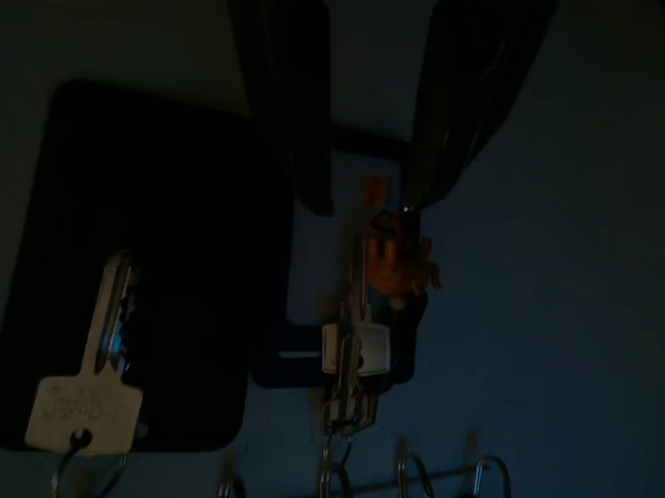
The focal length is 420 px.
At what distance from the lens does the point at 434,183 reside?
0.094 metres

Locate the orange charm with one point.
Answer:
(400,265)

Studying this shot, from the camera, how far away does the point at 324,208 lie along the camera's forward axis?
4.34 inches

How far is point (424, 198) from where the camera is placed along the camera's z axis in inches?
3.92

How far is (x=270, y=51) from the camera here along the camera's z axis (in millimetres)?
69
